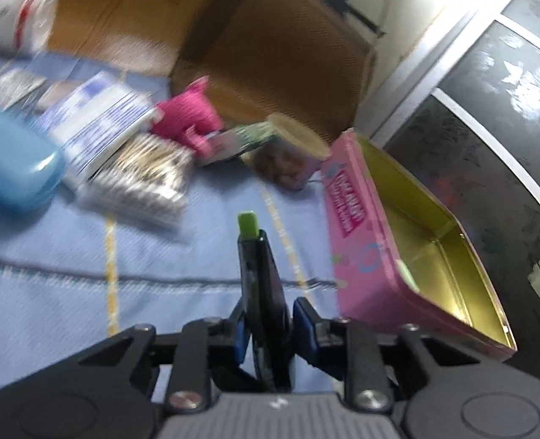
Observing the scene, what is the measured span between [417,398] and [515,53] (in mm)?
760

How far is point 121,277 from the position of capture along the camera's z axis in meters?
0.167

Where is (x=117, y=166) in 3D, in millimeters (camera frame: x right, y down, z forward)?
(-106, -38, 201)

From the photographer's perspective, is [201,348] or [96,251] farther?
[96,251]

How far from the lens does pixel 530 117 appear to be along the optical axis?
1.468ft

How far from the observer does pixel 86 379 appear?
5.8cm

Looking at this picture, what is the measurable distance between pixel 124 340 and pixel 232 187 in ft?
0.741

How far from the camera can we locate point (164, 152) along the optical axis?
0.235 m

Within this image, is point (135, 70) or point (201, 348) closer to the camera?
point (201, 348)

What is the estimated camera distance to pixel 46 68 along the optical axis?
0.873ft

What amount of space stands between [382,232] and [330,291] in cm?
6.9

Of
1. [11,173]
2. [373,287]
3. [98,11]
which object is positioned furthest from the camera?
[98,11]

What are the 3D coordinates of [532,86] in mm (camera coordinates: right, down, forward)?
(537, -285, 437)

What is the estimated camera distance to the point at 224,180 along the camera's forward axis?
0.298 metres

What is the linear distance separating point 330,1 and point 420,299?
20.36 inches

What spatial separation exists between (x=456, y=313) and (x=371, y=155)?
11.27 inches

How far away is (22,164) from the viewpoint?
135 millimetres

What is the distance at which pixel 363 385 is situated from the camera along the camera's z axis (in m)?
0.063

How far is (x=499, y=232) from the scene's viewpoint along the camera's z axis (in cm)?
49.8

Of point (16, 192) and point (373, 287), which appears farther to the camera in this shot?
point (373, 287)

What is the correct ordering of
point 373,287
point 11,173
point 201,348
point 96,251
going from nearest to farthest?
point 201,348
point 11,173
point 96,251
point 373,287

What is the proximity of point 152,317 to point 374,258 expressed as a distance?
181mm

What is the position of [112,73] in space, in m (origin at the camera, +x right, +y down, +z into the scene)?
(-0.204, -0.191, 0.340)
